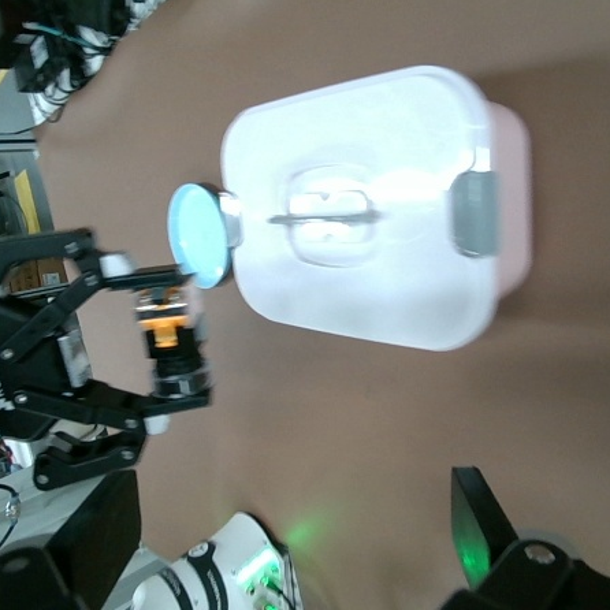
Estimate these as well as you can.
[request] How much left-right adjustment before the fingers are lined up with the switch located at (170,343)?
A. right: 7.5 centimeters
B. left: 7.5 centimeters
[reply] B.
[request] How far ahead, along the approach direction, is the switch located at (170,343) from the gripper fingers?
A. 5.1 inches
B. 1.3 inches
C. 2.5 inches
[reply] A.
